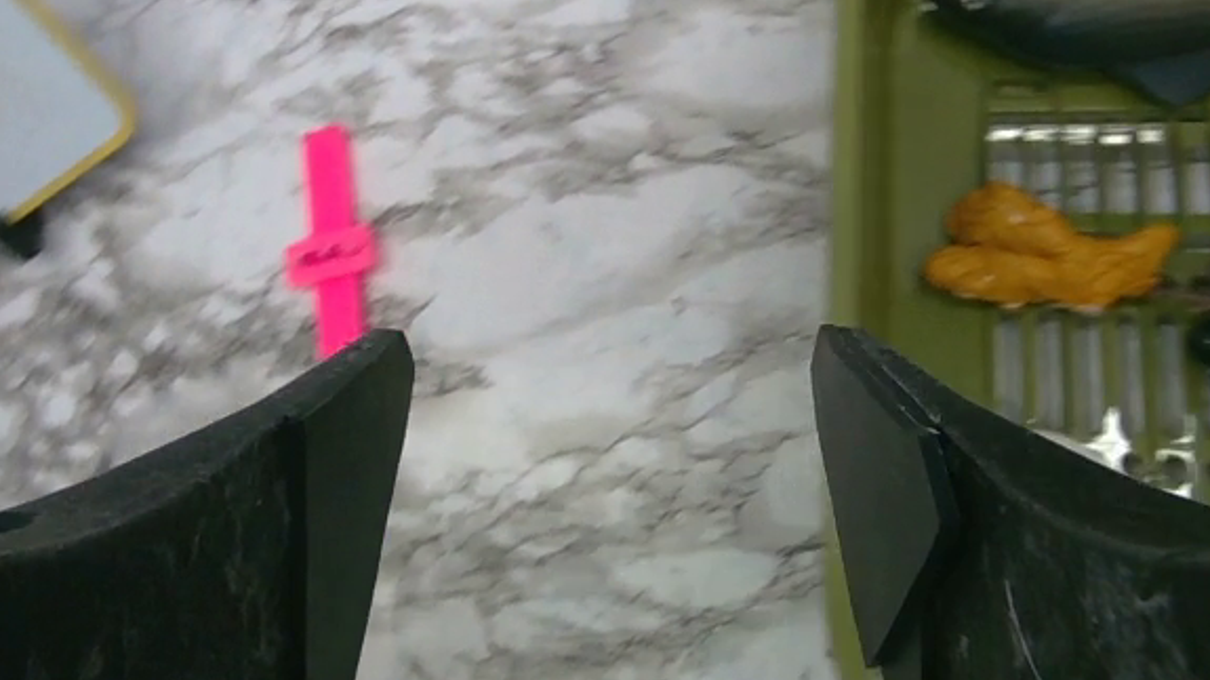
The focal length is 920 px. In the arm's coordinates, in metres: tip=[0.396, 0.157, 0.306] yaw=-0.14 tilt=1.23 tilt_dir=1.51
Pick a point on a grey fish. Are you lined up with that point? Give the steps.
Grey fish: at (1171, 7)
Where the gripper would land if it went straight down: (771, 480)
Gap right in the image ≈ 0.185 m
Gap up in the image ≈ 0.186 m
Image right, in the arm's axes = (cos(yaw), sin(yaw)) = (cos(-0.14), sin(-0.14)) = (0.990, -0.140)
Image up, in the arm's axes = (-sin(yaw), cos(yaw)) = (0.140, 0.990)
Move = gap right × image right + gap up × image up = 0.185 × (0.990, -0.140) + 0.186 × (0.140, 0.990) = (0.209, 0.158) m
Goal = tip + move = (0.396, 0.157) + (0.209, 0.158) = (0.605, 0.315) m
Length of the move = √(0.209² + 0.158²) = 0.262 m
Lined up (within 0.02 m)? 0.262 ≥ 0.02, so no
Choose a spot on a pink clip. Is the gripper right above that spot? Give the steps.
Pink clip: at (335, 253)
Where the gripper would land if it went straight down: (771, 480)
Gap right in the image ≈ -0.223 m
Gap up in the image ≈ 0.120 m
Image right, in the arm's axes = (cos(yaw), sin(yaw)) = (cos(-0.14), sin(-0.14)) = (0.990, -0.140)
Image up, in the arm's axes = (-sin(yaw), cos(yaw)) = (0.140, 0.990)
Move = gap right × image right + gap up × image up = -0.223 × (0.990, -0.140) + 0.120 × (0.140, 0.990) = (-0.204, 0.150) m
Goal = tip + move = (0.396, 0.157) + (-0.204, 0.150) = (0.192, 0.307) m
Length of the move = √((-0.204)² + 0.150²) = 0.253 m
Lined up (within 0.02 m)? 0.253 ≥ 0.02, so no
